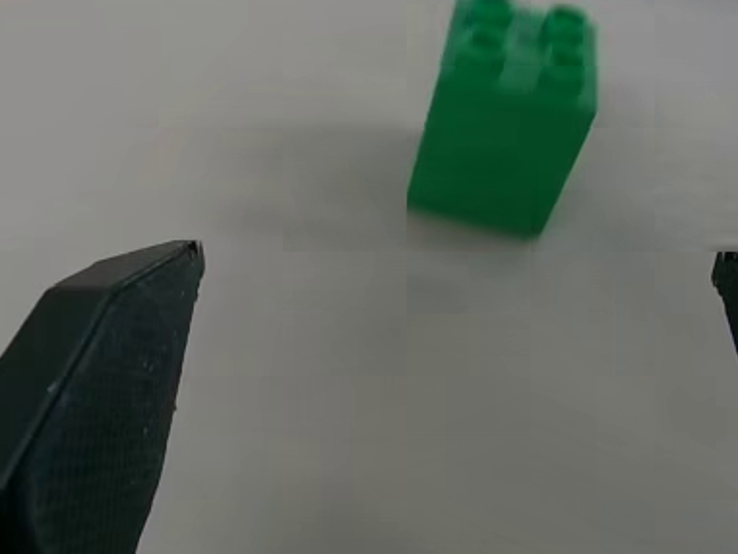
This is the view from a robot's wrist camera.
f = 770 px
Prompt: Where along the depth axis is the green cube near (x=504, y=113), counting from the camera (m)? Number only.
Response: 0.141

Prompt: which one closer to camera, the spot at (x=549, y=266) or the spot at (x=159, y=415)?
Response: spot at (x=159, y=415)

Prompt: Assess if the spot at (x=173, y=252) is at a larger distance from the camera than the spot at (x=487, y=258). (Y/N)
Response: N

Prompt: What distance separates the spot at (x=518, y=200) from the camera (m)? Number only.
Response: 0.154

